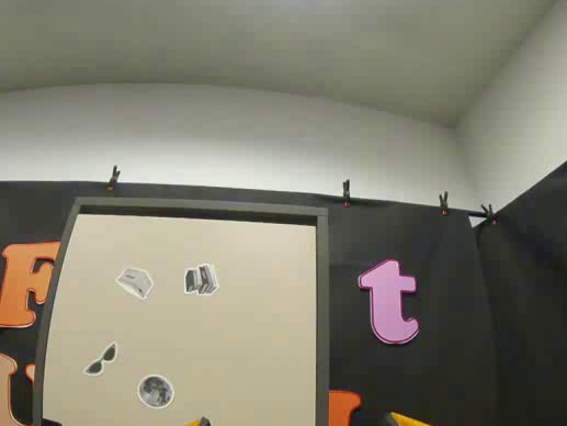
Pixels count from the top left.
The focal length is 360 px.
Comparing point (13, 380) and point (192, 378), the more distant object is point (13, 380).
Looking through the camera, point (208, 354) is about 39.3 cm away.
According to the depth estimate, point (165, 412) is 34.5 cm from the camera.
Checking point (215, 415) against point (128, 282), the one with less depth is point (215, 415).
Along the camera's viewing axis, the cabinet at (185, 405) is 35.2 cm out.
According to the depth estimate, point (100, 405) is 33.7 cm from the camera.
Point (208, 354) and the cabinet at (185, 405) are 8.1 cm apart.
